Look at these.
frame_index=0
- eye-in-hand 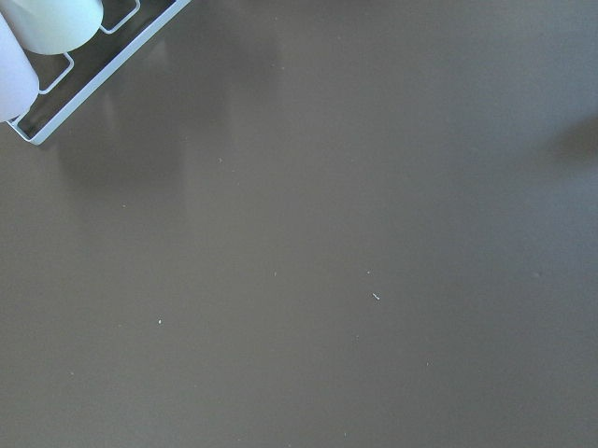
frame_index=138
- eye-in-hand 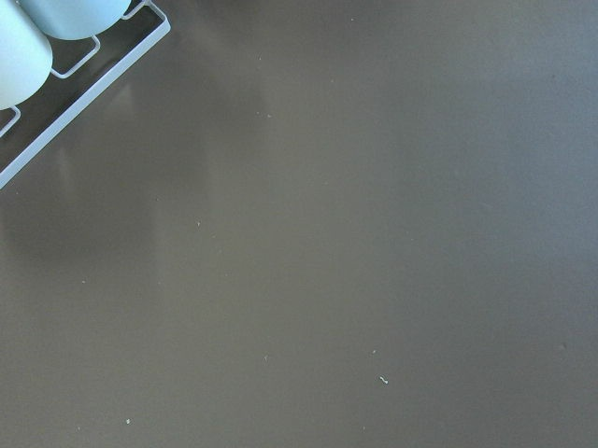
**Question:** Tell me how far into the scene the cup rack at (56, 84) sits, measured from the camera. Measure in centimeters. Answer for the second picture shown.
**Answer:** 36.2

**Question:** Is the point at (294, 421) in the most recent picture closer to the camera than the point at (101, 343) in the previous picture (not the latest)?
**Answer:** Yep.

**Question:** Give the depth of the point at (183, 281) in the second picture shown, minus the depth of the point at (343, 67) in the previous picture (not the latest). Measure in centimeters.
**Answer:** -7.6

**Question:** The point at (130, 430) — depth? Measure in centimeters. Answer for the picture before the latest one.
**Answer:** 40.0

